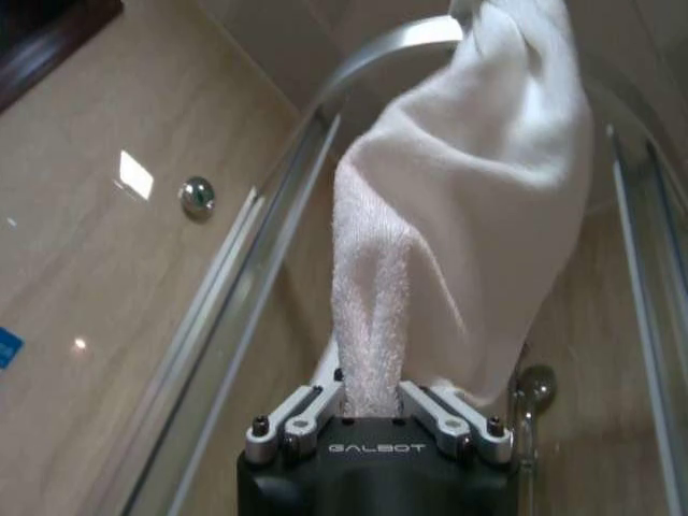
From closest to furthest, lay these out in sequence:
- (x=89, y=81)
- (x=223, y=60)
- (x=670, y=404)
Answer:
1. (x=670, y=404)
2. (x=89, y=81)
3. (x=223, y=60)

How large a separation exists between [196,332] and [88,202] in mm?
349

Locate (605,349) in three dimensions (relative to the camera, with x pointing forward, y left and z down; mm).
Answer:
(850, -635, 161)

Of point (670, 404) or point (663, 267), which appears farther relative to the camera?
point (663, 267)

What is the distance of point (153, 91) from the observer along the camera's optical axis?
1017mm

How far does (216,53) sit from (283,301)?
675 mm

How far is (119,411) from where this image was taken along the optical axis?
768 mm

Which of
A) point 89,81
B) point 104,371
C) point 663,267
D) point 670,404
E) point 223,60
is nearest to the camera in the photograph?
point 670,404

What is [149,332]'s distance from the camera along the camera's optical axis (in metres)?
0.846

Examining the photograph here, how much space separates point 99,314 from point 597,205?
55.26 inches

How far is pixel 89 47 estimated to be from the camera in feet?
3.100

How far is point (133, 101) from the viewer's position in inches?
38.48

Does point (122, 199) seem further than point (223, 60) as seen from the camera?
No

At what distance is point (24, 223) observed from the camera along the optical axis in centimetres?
76.1

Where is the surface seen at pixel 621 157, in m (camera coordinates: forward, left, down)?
(0.617, -0.489, -0.139)

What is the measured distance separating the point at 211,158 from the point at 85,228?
365 millimetres

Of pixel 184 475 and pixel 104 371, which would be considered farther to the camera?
pixel 104 371

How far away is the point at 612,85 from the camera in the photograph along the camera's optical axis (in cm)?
59.5

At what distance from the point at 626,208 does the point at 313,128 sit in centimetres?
59.2

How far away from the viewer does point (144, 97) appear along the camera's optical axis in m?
0.997

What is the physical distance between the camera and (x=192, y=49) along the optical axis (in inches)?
44.62

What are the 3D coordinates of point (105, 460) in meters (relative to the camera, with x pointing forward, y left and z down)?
(0.728, 0.505, 0.312)

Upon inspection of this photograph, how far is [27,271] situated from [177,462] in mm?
586
